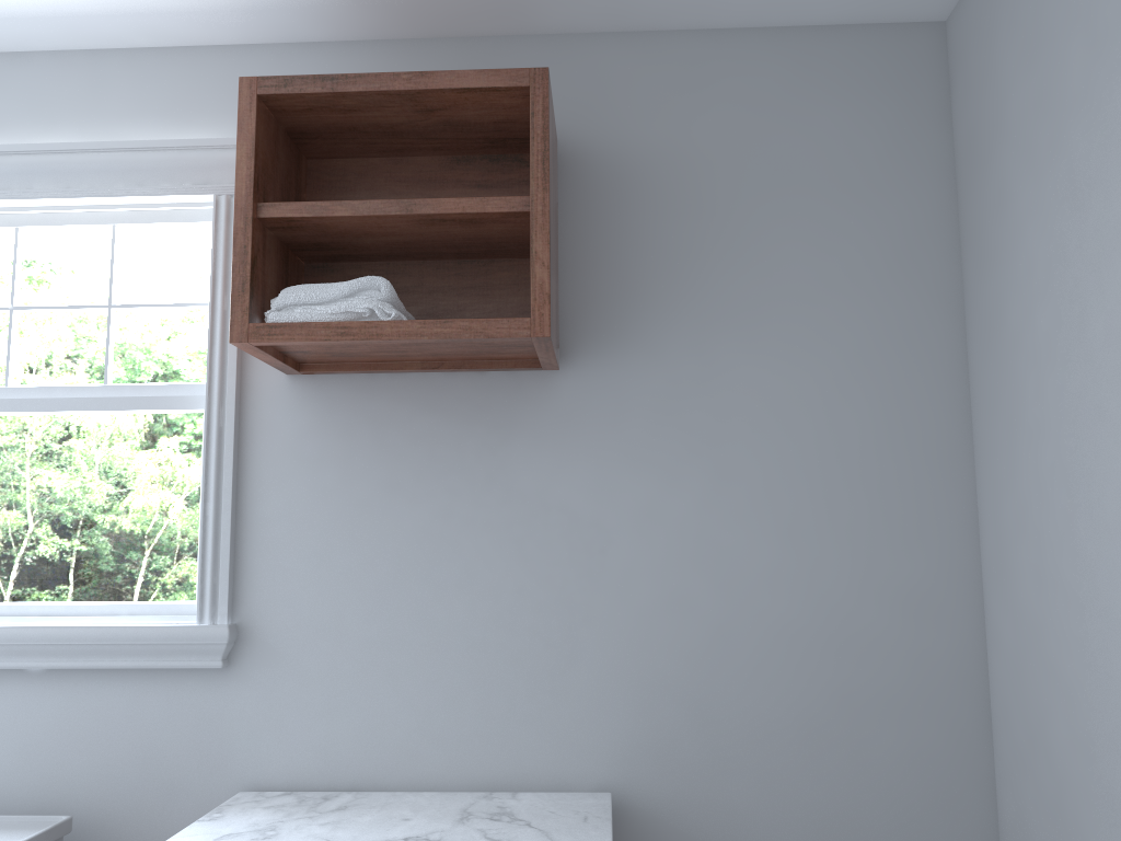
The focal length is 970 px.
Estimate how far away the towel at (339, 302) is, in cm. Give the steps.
Edge pixels: (264, 319), (413, 316)
Physical size ≈ 32.2 cm
Size in the image = √((413 − 264)² + (319 − 316)²) = 149 px
Depth = focal length × physical size / size in the image = 970 × 32.2 / 149 = 209.6 cm
